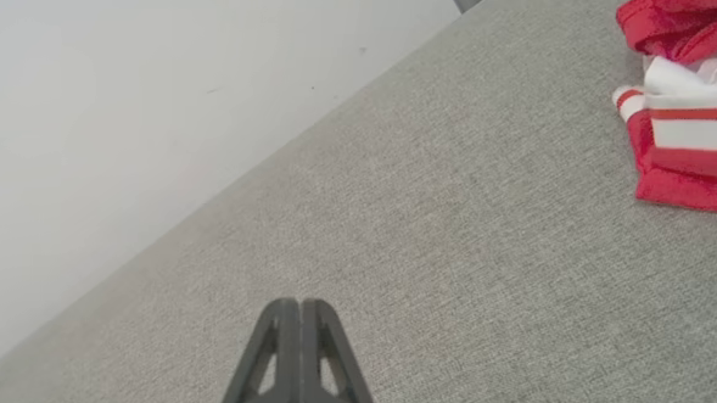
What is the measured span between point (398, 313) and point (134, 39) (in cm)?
41.3

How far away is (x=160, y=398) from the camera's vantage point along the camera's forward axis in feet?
0.956

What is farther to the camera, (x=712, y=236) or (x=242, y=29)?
(x=242, y=29)

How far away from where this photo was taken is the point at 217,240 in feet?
1.208

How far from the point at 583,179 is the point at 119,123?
45.0 cm

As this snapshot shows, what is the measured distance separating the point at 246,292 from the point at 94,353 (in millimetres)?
137

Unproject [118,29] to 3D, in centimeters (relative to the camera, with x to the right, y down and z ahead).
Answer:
(-21.6, -15.5, 52.3)

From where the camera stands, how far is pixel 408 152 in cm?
30.3

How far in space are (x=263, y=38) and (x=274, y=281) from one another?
33.0 cm

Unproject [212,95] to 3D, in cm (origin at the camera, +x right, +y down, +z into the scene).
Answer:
(-14.0, -10.1, 56.6)

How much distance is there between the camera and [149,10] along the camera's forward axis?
1.722 feet

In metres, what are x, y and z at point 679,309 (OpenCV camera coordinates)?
(0.090, 0.031, 0.179)

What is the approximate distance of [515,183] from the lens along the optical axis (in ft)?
0.804

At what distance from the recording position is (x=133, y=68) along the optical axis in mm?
537

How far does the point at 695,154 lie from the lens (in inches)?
7.30

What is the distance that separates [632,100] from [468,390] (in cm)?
11.7

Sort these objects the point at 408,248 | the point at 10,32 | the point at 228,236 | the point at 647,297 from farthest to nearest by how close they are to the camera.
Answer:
1. the point at 10,32
2. the point at 228,236
3. the point at 408,248
4. the point at 647,297

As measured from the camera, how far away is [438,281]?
235mm

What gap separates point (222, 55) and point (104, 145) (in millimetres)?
142

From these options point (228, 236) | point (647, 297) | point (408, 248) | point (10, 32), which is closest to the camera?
point (647, 297)

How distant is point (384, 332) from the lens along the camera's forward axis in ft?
0.769

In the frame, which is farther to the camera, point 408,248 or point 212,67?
point 212,67

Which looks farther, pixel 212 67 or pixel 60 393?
pixel 212 67
